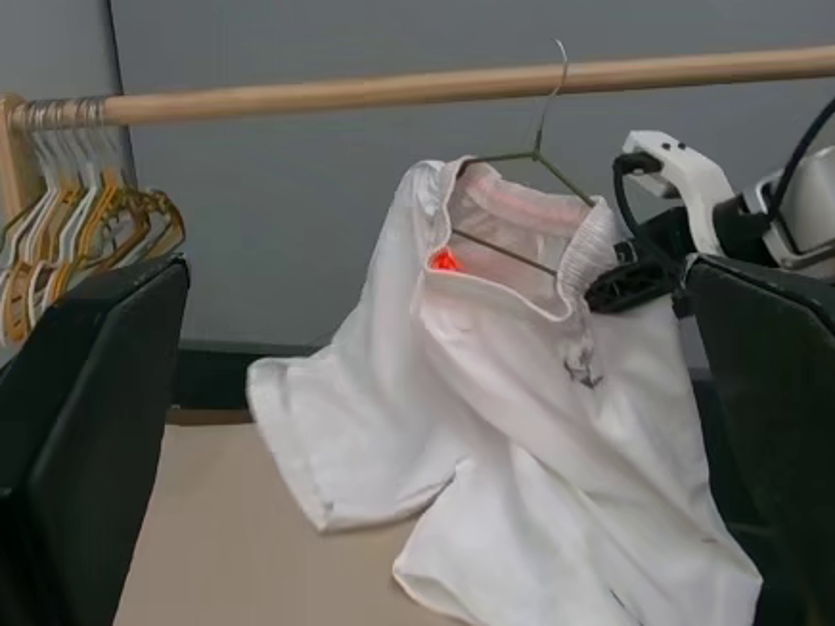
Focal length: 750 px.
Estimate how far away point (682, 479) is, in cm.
47.5
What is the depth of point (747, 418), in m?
0.09
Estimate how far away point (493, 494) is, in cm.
52.3
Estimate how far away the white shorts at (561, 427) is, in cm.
47.2
